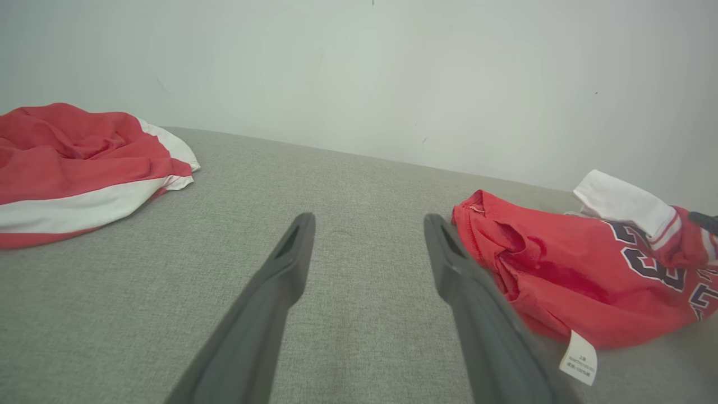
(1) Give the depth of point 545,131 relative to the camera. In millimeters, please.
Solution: 683 mm
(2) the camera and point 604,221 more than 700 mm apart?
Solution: no
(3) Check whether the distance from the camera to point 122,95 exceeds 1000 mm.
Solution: no
